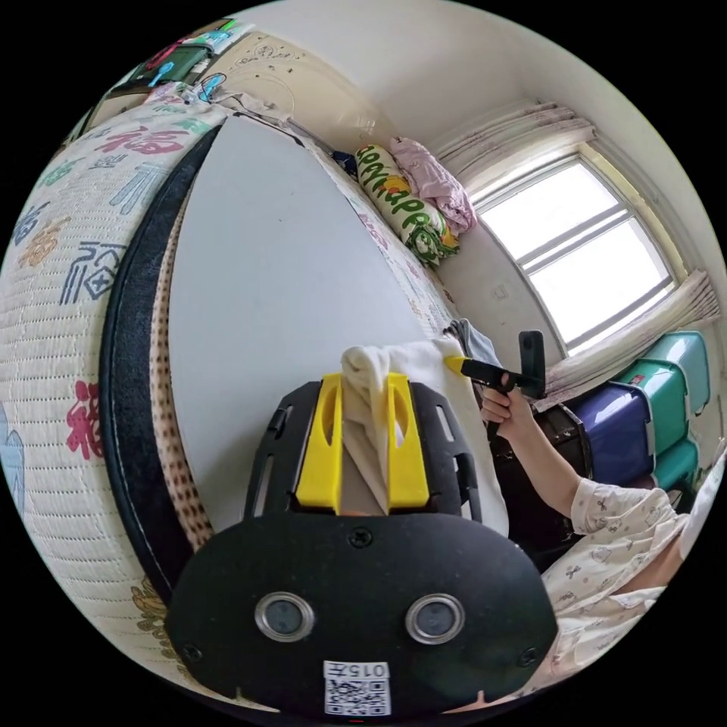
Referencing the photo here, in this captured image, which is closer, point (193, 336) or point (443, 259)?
point (193, 336)

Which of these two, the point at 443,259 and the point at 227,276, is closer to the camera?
the point at 227,276

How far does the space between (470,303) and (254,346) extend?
195.8 cm

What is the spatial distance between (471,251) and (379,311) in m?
1.83

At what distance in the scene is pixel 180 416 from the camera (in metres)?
0.12

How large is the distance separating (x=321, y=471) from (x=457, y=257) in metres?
2.19

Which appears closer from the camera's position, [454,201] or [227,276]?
[227,276]

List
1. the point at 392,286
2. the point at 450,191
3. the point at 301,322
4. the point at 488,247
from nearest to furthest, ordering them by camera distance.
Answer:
the point at 301,322
the point at 392,286
the point at 450,191
the point at 488,247

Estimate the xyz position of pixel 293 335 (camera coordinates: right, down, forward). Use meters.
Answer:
(-0.083, -0.041, 0.236)

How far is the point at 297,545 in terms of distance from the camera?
44mm

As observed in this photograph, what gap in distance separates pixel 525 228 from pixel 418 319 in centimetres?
218.1

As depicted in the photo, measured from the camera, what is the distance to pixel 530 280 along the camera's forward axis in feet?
4.61

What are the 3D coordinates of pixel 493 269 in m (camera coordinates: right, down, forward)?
(1.132, -0.896, 1.566)

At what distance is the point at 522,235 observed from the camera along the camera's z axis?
157.2 centimetres

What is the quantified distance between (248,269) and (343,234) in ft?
1.23

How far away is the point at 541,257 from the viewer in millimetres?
1468

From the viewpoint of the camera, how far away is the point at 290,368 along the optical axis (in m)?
0.21

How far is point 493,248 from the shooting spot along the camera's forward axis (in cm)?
152.6

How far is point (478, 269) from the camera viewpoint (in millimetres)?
1642

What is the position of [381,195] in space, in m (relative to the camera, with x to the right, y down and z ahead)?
(0.121, -1.356, 1.309)

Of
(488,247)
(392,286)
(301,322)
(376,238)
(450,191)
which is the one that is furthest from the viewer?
(488,247)

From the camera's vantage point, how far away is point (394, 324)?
46.1cm

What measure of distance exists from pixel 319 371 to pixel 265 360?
0.215 ft
